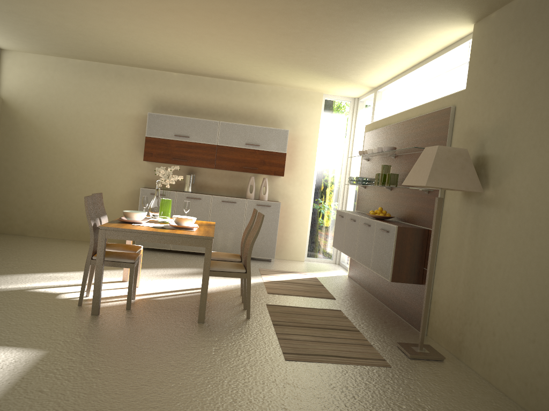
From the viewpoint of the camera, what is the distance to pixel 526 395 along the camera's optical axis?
125 inches

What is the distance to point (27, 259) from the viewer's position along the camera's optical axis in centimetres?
611

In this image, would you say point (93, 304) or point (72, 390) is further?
point (93, 304)

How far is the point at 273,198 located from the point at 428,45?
3926mm

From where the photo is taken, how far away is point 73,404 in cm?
261

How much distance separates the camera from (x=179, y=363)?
332 cm

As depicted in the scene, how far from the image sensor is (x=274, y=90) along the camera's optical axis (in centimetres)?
820

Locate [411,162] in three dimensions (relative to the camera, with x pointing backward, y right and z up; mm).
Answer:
(-5418, 1561, 492)

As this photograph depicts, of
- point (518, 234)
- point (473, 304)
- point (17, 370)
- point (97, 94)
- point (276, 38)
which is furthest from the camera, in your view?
point (97, 94)

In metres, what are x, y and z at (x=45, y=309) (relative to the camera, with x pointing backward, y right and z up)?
(-4.20, -2.03, -0.92)

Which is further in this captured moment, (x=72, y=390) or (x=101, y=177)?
(x=101, y=177)

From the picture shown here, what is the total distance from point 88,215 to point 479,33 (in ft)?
12.9

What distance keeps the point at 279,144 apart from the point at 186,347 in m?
4.82

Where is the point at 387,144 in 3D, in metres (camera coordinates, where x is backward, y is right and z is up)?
(-6.26, 1.49, 0.80)

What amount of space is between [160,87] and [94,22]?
2363 mm

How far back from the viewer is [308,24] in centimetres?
490

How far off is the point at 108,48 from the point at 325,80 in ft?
10.6

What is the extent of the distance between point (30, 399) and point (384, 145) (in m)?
5.08

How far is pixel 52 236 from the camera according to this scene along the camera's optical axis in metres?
7.93

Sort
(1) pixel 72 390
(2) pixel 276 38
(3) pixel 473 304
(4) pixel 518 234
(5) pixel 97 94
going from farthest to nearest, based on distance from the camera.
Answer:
(5) pixel 97 94
(2) pixel 276 38
(3) pixel 473 304
(4) pixel 518 234
(1) pixel 72 390

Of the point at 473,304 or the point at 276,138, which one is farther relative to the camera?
the point at 276,138

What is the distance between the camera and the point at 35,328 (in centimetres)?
369

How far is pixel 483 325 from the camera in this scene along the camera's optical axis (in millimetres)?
3757
